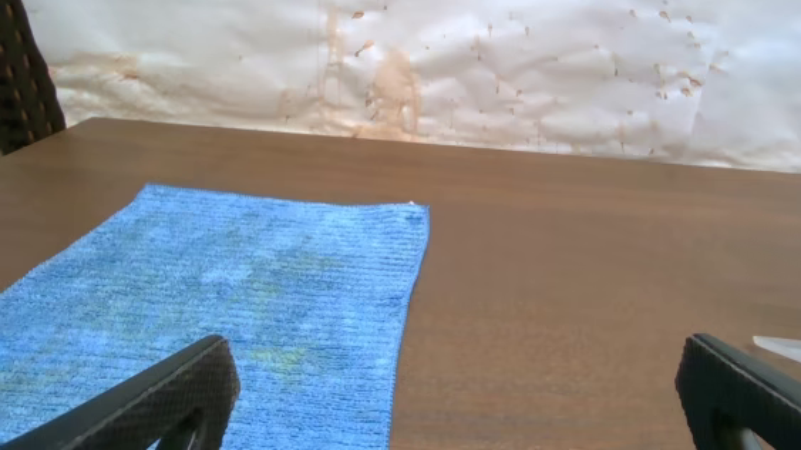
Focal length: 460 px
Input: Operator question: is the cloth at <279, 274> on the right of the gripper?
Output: No.
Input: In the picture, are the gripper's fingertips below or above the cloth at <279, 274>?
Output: Below.
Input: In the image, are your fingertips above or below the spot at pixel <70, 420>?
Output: Above.
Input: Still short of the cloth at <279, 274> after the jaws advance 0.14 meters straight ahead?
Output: Yes.
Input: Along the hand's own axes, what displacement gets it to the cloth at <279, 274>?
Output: Left by 0.151 meters, down by 0.150 meters and forward by 0.226 meters.
